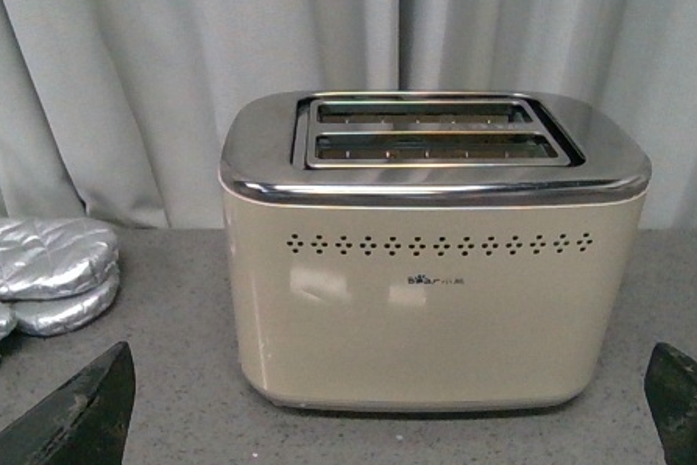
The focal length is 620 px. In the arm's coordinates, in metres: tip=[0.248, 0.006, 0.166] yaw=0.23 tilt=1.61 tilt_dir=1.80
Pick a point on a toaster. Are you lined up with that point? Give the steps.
Toaster: at (432, 252)
Spot straight below the gripper: below the image
Gap right in the image ~ 0.046 m
Gap up in the image ~ 0.212 m
Image right, in the arm's axes = (cos(yaw), sin(yaw)) = (cos(0.23), sin(0.23)) = (0.974, 0.228)
Image up, in the arm's axes = (-sin(yaw), cos(yaw)) = (-0.228, 0.974)
Move = gap right * image right + gap up * image up = 0.046 * (0.974, 0.228) + 0.212 * (-0.228, 0.974) = (-0.004, 0.217) m
Goal = tip + move = (0.248, 0.006) + (-0.004, 0.217) = (0.244, 0.223) m
Distance to move = sqrt((-0.004)**2 + 0.217**2) = 0.217 m
Lined up (within 0.02 m)? 0.217 >= 0.02, so no
